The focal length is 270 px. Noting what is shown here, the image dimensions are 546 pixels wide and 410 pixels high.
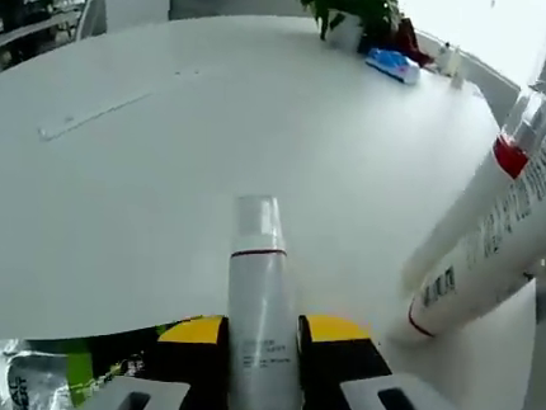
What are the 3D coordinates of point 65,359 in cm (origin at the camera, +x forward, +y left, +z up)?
(10.4, 12.1, -9.5)

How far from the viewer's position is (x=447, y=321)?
4.45 inches

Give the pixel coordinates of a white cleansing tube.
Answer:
(523, 225)

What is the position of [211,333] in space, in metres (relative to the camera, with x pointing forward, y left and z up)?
(0.092, 0.023, -0.049)

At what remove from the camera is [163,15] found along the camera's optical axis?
6.931 feet

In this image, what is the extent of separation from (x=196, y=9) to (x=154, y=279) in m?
3.371

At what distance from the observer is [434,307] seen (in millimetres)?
116

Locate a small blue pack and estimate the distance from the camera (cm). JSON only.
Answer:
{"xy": [394, 66], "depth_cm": 60.7}

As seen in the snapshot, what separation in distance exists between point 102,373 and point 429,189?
0.353 m

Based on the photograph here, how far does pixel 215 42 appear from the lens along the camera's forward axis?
0.572 m

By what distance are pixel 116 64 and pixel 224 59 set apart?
225 millimetres

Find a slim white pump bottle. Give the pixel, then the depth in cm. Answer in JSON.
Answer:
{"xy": [260, 320], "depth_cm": 9.7}

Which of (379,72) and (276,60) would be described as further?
(379,72)

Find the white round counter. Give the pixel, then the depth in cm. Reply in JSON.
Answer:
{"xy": [104, 180], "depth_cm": 21.0}

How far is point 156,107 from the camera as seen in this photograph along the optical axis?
1.014 feet

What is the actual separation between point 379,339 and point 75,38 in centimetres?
175.4

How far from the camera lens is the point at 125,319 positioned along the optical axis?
0.450 feet

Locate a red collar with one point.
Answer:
(511, 149)

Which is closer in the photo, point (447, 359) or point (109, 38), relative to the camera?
point (447, 359)

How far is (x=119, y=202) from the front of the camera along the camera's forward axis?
19.7cm

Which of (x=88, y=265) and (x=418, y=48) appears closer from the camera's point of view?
(x=88, y=265)

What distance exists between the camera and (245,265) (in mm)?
116
